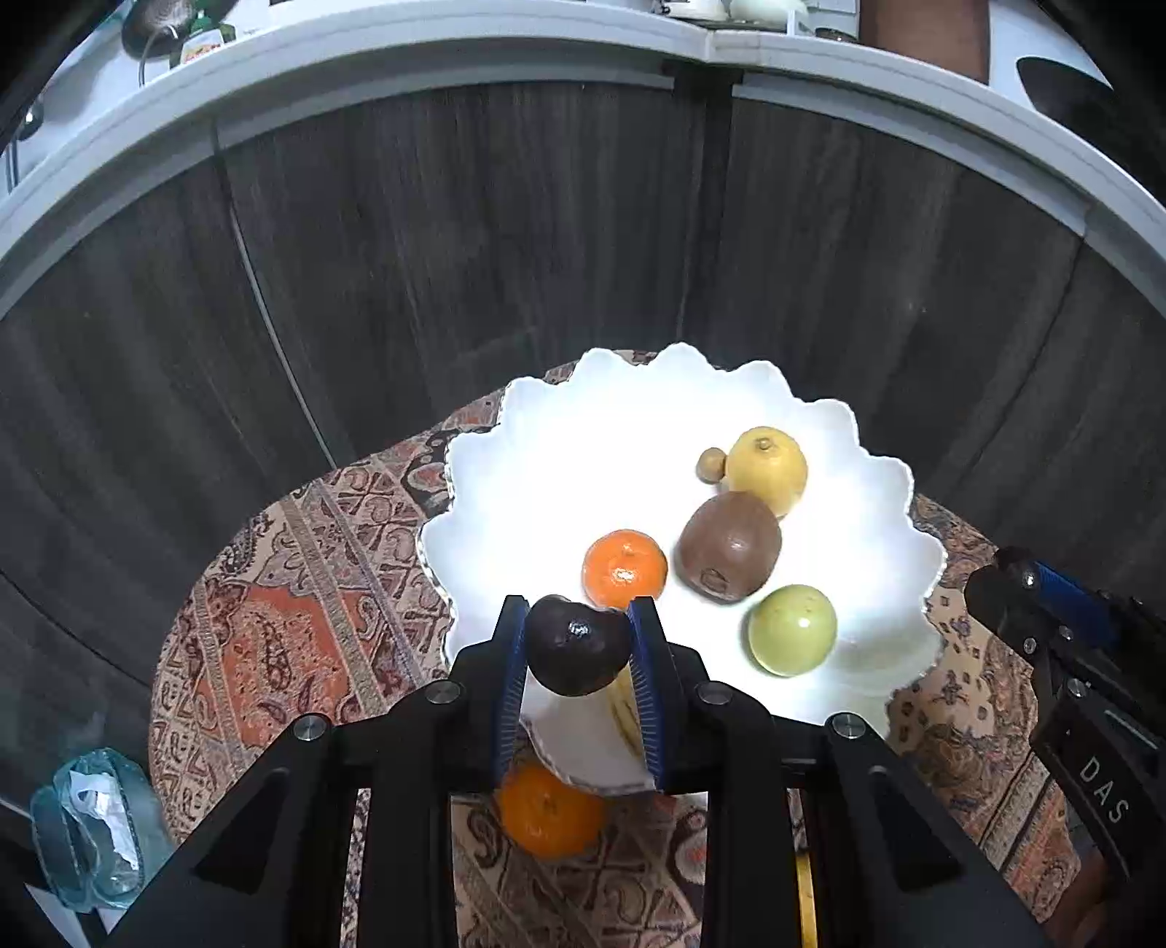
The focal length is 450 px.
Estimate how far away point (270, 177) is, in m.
0.186
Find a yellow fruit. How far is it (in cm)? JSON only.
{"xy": [767, 462], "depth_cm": 24.2}
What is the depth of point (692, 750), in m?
0.068
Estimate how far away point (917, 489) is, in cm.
35.6
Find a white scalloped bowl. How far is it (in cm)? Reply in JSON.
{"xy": [589, 456], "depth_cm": 29.4}
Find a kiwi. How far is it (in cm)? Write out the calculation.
Location: (730, 545)
Edges: (702, 594), (757, 497)
Span in pixels = √((757 - 702)² + (594 - 497)²) = 112 px
Real span ≈ 6.0 cm
Depth = focal length × real span / span in pixels = 450 × 6.0 / 112 = 24.1 cm
